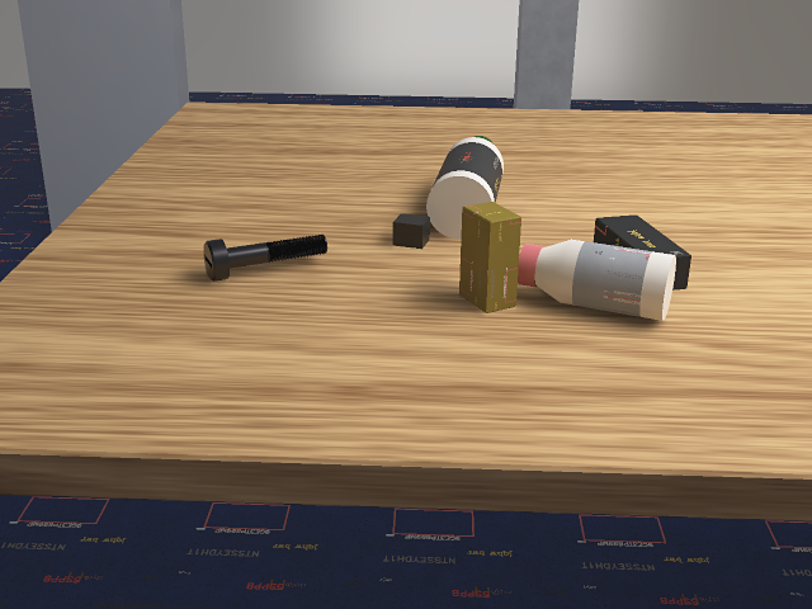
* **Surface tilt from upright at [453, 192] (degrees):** 0 deg
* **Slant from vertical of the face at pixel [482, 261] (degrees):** 0 deg
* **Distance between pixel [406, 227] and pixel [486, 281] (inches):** 5 inches
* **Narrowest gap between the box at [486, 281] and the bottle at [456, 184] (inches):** 4 inches
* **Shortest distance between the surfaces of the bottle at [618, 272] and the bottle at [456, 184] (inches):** 4 inches
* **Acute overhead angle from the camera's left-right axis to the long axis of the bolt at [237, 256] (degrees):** 25 deg
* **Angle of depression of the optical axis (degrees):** 25 deg
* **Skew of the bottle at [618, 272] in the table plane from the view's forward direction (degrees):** 67 deg
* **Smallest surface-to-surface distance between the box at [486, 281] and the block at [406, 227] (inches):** 4 inches
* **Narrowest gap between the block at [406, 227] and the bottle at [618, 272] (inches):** 4 inches
